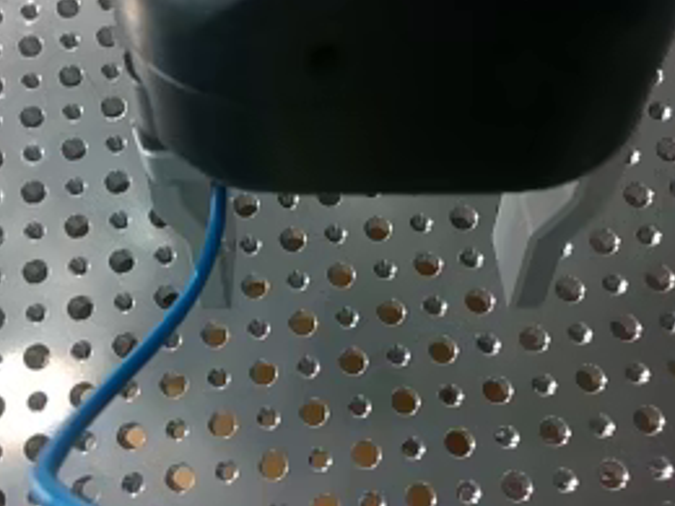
(1) Depth estimate for the spot at pixel 289,439, please. I need it in millimeters. No need to be exact.
Solution: around 236 mm
(2) Estimate the distance that separates the spot at pixel 639,177 and the spot at pixel 289,439. I need it in millimeters. No need to be exact.
Solution: around 140 mm
(3) what is distance of the spot at pixel 613,253 to the camera
I need it in millimeters. No need to be exact.
Solution: around 253 mm
